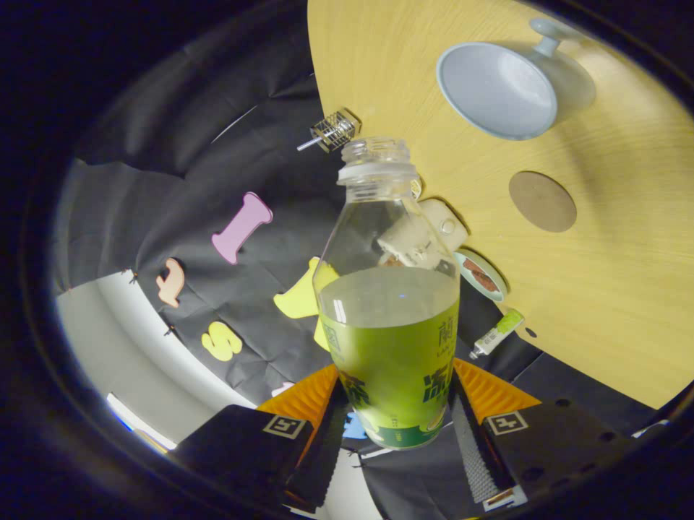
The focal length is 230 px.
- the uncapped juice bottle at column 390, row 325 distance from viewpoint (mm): 76
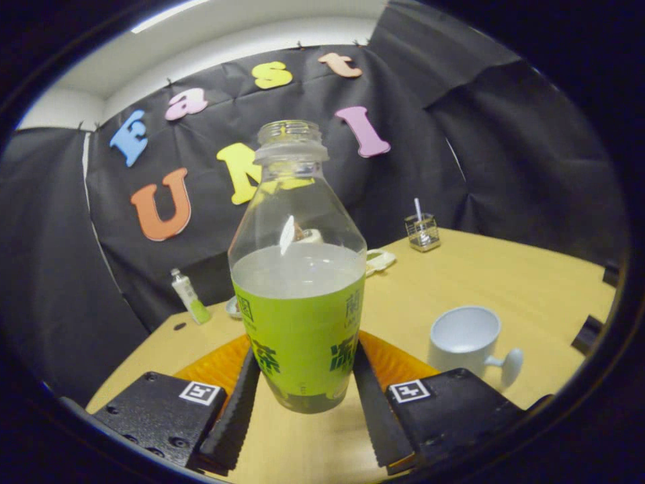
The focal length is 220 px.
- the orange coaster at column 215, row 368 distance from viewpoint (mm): 84
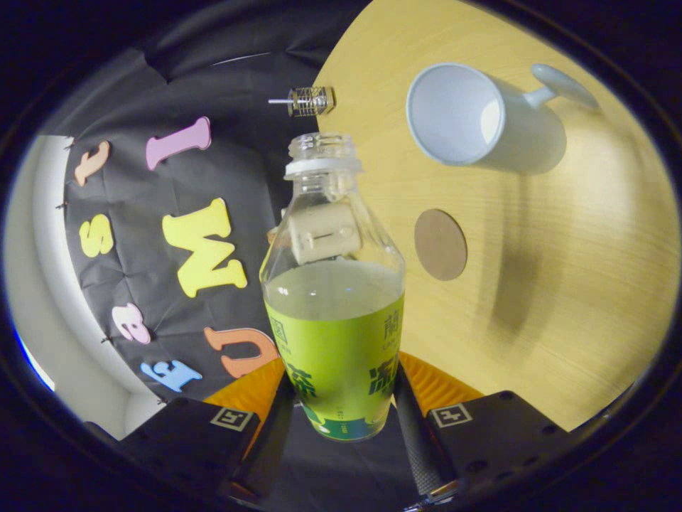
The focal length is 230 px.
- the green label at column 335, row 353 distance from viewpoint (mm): 80
